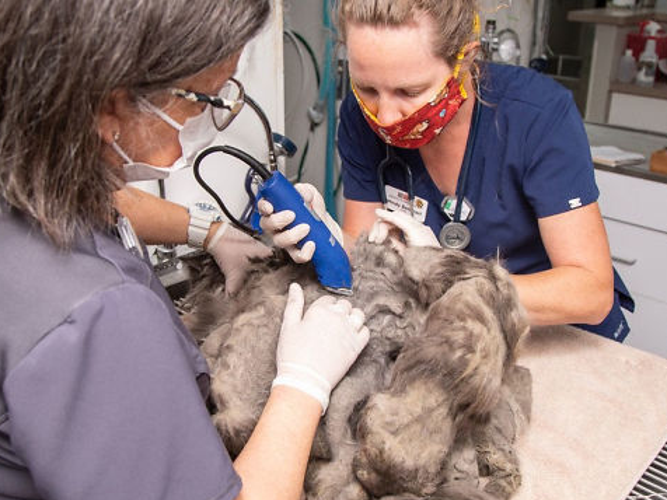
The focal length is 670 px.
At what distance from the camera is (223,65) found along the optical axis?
0.73 m

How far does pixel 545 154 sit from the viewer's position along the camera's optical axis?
136cm

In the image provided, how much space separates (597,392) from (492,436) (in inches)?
11.8

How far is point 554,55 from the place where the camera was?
4.00 m

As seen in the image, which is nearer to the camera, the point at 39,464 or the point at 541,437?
the point at 39,464

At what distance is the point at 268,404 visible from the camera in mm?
871

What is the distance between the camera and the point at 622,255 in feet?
8.55

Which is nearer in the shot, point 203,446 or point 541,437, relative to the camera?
point 203,446

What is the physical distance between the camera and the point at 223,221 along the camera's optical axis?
1457 mm

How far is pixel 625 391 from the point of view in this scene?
123 cm

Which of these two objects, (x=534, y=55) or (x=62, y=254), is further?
(x=534, y=55)

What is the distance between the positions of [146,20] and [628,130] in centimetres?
282

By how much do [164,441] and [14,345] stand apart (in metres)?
0.17

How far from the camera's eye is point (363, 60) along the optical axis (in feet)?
4.11

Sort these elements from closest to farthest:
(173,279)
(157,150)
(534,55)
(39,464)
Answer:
(39,464) → (157,150) → (173,279) → (534,55)

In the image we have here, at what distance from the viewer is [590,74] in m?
3.93

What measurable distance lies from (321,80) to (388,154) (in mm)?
1416

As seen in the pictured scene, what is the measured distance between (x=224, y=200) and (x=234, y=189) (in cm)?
4

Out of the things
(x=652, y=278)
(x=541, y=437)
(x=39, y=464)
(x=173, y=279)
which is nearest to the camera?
(x=39, y=464)

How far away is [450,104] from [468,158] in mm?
183

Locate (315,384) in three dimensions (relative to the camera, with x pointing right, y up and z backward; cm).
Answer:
(-2, -18, -89)

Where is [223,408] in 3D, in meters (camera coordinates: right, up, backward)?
(-0.16, -0.23, -0.97)

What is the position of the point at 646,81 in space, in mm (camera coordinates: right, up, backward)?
(1692, 910, -3728)
